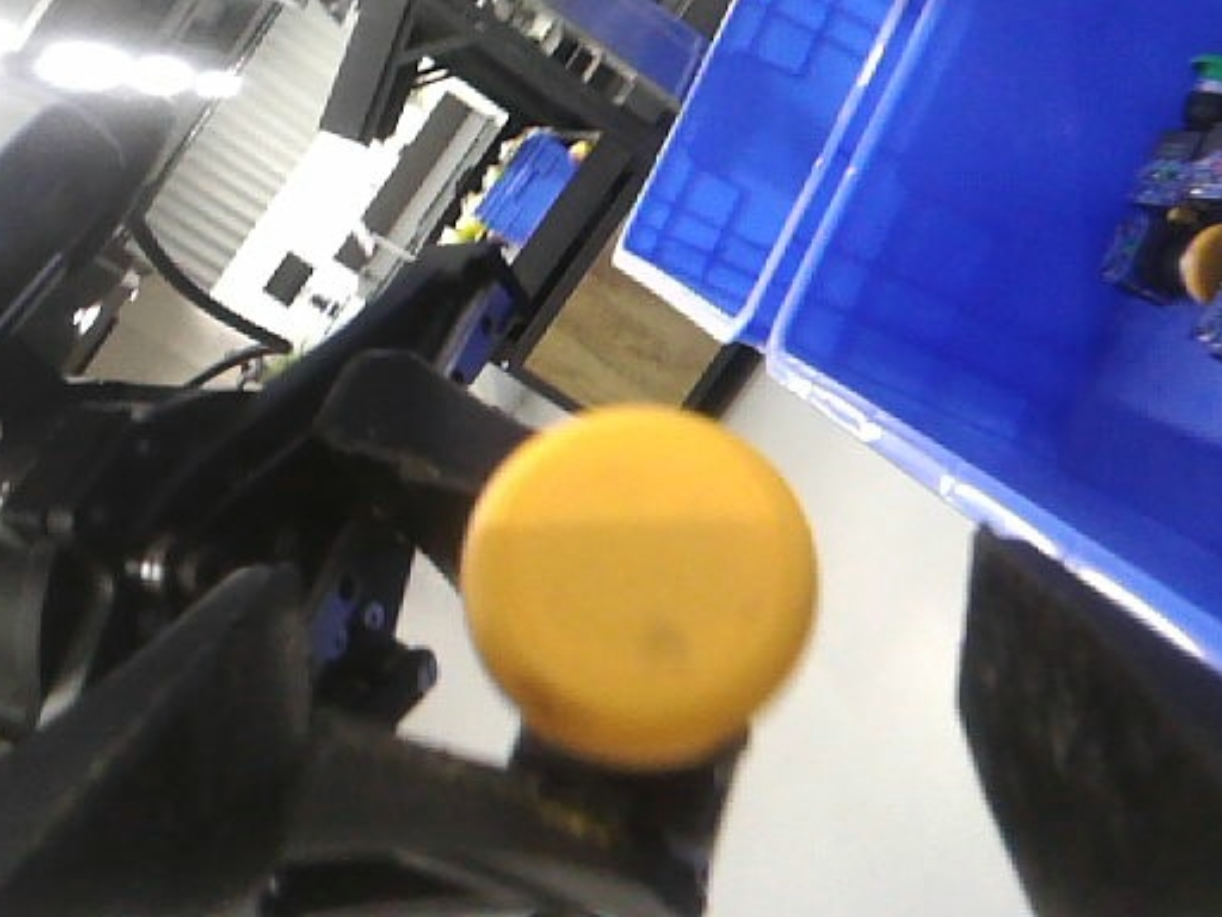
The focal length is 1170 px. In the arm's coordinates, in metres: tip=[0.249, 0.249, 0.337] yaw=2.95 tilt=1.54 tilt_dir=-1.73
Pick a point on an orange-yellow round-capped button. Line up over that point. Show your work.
Orange-yellow round-capped button: pixel (636, 576)
Where the gripper would land: (641, 639)
Error right in the picture ~ 0.003 m
Error up in the picture ~ 0.006 m
Picture right, in the arm's axes = (cos(yaw), sin(yaw)) = (cos(2.95), sin(2.95)) = (-0.982, 0.190)
Picture up, in the arm's axes = (-sin(yaw), cos(yaw)) = (-0.190, -0.982)
Move = error right * picture right + error up * picture up = 0.003 * (-0.982, 0.190) + 0.006 * (-0.190, -0.982) = (-0.004, -0.005) m
Goal = tip + move = (0.249, 0.249) + (-0.004, -0.005) = (0.245, 0.244) m
Distance to move = sqrt((-0.004)**2 + (-0.005)**2) = 0.006 m
Lined up before the move (within 0.02 m)? 0.006 < 0.02, so yes
